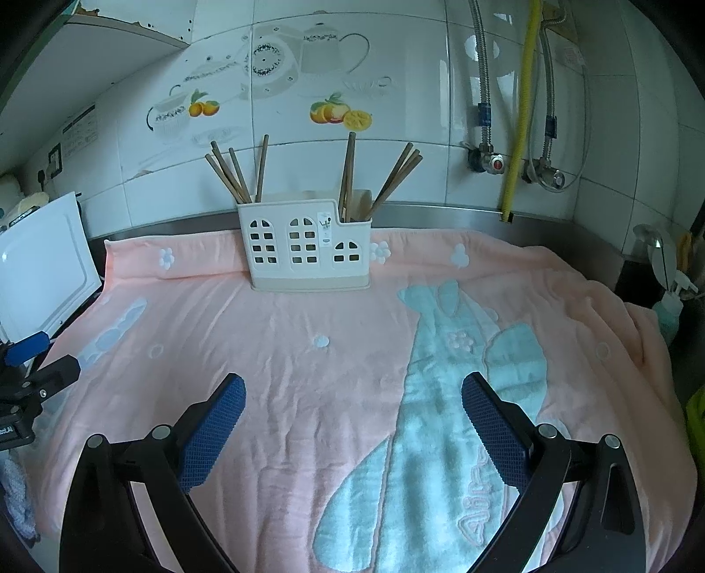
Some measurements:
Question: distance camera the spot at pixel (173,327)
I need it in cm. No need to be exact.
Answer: 34 centimeters.

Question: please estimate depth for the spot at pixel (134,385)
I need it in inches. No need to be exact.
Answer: 9 inches.

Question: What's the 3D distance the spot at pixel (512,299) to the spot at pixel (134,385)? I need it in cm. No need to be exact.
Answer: 55 centimeters.

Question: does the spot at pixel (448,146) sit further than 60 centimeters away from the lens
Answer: No.

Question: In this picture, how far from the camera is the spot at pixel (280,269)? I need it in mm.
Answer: 400 millimeters.

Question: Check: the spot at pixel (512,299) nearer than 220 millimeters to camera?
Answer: No.

